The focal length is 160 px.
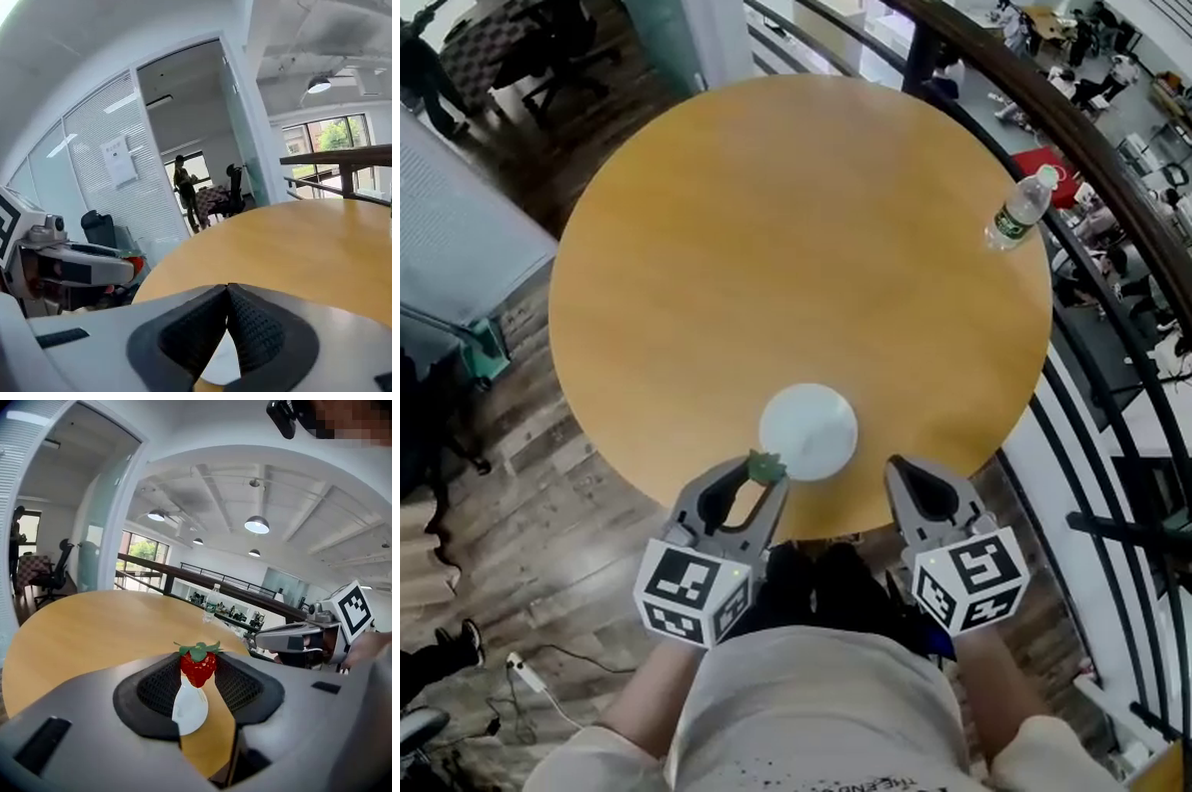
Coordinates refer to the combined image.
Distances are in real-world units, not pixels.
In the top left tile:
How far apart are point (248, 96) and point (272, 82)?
3.480m

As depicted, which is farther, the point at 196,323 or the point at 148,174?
the point at 148,174

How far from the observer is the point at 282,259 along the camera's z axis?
1.261 ft

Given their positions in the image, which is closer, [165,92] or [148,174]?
[148,174]

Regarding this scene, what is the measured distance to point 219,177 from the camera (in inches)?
172.26

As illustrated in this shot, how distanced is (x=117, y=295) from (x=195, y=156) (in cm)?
383.5

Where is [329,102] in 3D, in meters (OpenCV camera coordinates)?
(3.642, -2.830, 3.147)

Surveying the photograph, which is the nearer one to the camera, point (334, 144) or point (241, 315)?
point (241, 315)

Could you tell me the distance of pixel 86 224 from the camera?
1.617 meters

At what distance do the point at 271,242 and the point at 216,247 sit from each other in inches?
9.36

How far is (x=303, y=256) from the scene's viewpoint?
355 mm

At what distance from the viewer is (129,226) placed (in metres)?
1.711

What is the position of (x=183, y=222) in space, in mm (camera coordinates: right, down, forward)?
(-131, 263, 1602)

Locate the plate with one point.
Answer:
(223,360)

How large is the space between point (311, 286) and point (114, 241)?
1.759 m

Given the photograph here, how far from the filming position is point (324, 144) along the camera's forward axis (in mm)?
3947

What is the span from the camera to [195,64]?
2884 millimetres

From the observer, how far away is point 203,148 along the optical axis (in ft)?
14.128
